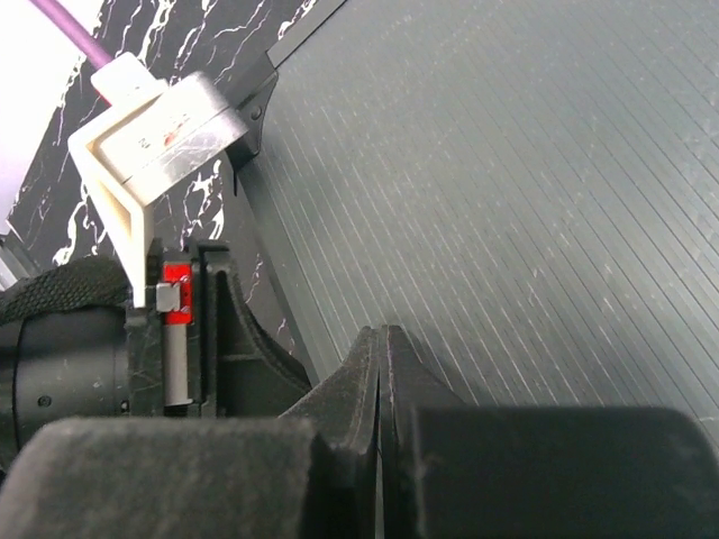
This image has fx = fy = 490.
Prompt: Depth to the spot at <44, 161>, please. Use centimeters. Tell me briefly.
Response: The spot at <44, 161> sits 48.7 centimeters from the camera.

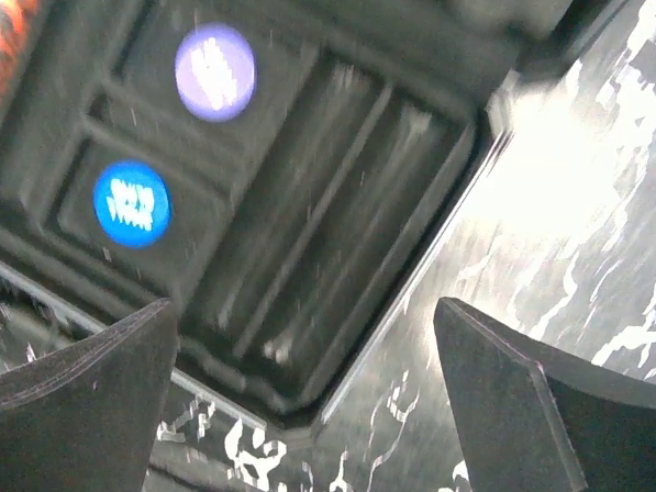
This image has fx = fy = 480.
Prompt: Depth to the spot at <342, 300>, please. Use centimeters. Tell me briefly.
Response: The spot at <342, 300> sits 29.5 centimeters from the camera.

